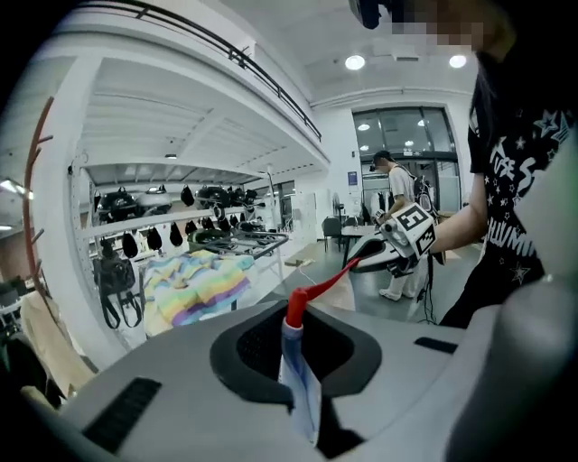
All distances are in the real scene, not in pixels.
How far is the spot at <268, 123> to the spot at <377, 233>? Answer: 2.212 meters
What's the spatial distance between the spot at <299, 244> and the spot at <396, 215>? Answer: 4.710 meters
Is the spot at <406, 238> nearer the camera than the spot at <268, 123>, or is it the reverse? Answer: the spot at <406, 238>
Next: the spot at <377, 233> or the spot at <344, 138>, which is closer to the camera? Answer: the spot at <377, 233>
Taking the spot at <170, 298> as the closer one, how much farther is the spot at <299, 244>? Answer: 4.676 meters
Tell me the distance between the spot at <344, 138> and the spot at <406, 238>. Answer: 5.422 meters
